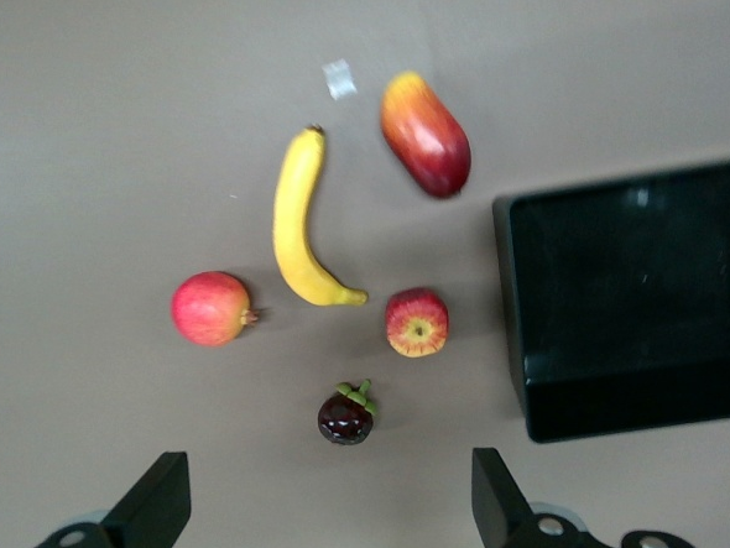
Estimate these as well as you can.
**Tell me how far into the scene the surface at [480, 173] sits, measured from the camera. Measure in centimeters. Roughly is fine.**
The camera is 49 centimeters from the surface at [480, 173].

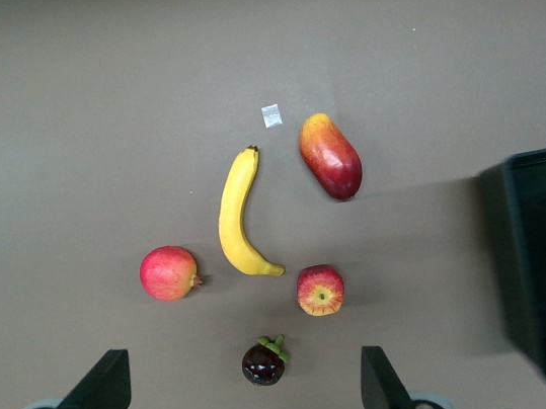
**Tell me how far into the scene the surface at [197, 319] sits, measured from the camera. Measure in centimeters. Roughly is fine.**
The camera is 60 centimeters from the surface at [197, 319].

